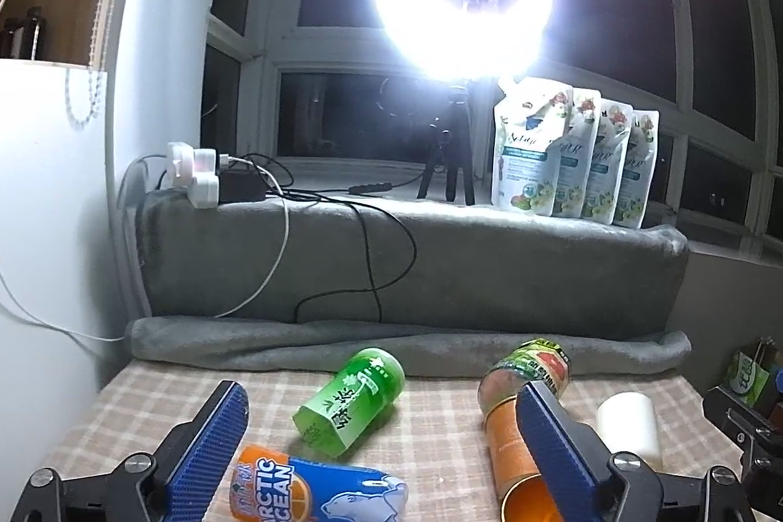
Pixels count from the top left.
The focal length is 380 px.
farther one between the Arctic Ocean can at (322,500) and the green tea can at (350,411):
green tea can
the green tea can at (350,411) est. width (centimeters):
5.9
